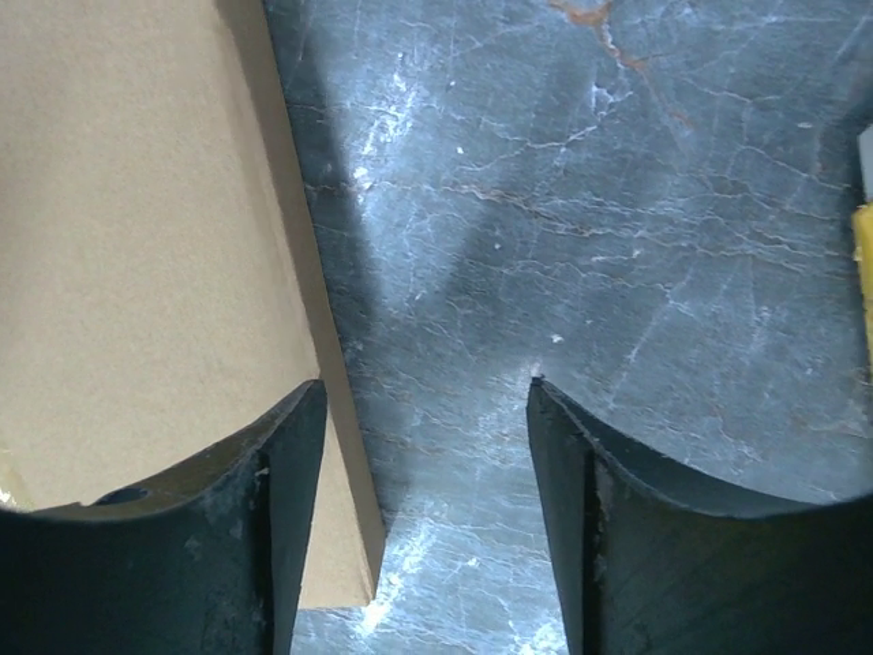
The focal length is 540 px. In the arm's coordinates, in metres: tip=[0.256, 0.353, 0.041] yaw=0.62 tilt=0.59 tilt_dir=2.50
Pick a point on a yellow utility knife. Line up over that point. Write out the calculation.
Yellow utility knife: at (862, 221)
Where the gripper would land: (442, 359)
Gap right in the image: about 0.106 m
Gap up in the image: about 0.049 m
Image right, in the arm's axes = (cos(yaw), sin(yaw)) = (cos(0.62), sin(0.62)) = (0.814, 0.581)
Image up, in the arm's axes = (-sin(yaw), cos(yaw)) = (-0.581, 0.814)
Move = gap right * image right + gap up * image up = 0.106 * (0.814, 0.581) + 0.049 * (-0.581, 0.814) = (0.058, 0.101) m
Goal = tip + move = (0.256, 0.353) + (0.058, 0.101) = (0.314, 0.454) m
Length of the move = sqrt(0.058^2 + 0.101^2) = 0.116 m
Lined up before moving (within 0.02 m)? 0.116 >= 0.02, so no
